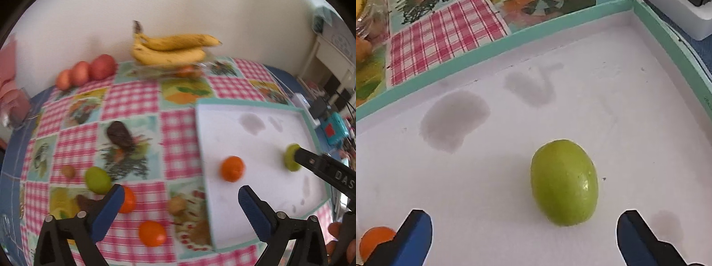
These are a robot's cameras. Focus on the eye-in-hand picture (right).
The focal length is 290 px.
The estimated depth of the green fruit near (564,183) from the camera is 15 cm.
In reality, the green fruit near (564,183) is 4 cm wide.
